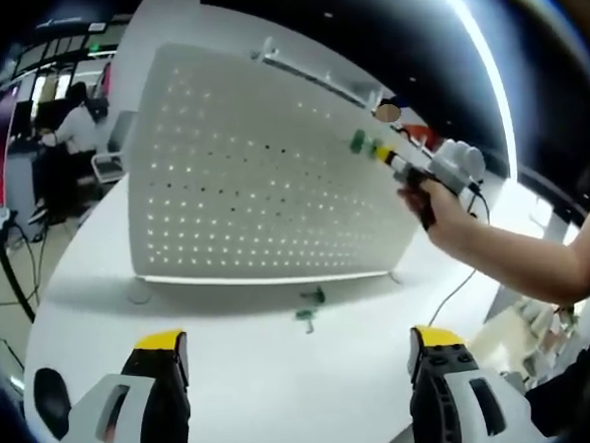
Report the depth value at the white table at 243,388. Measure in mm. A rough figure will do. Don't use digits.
two hundred six millimetres
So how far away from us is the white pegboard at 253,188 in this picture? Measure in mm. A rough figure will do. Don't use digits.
three hundred sixteen millimetres
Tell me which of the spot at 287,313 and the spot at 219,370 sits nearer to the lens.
the spot at 219,370
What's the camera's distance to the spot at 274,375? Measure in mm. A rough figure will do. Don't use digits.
two hundred thirty-nine millimetres
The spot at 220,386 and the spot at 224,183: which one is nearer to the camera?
the spot at 220,386
